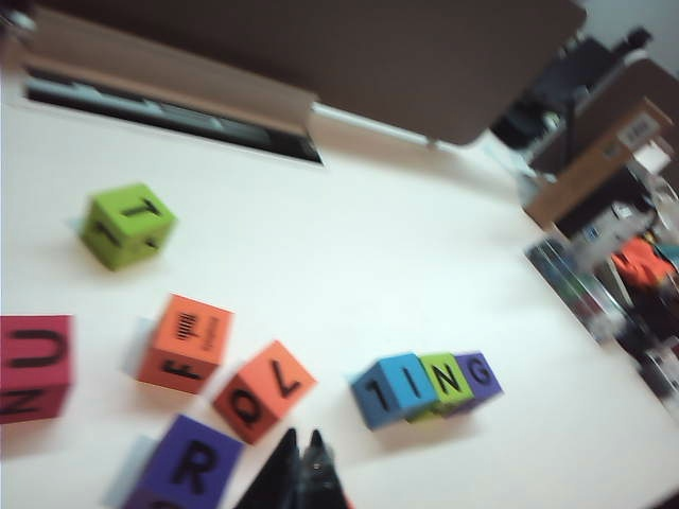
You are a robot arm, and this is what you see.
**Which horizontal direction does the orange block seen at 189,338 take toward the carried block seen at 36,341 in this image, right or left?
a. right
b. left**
b.

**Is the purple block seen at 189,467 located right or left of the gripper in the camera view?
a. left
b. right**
a.

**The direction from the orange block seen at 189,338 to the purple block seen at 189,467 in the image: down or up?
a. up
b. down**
b.

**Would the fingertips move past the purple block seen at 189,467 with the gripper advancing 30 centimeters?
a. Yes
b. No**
a.

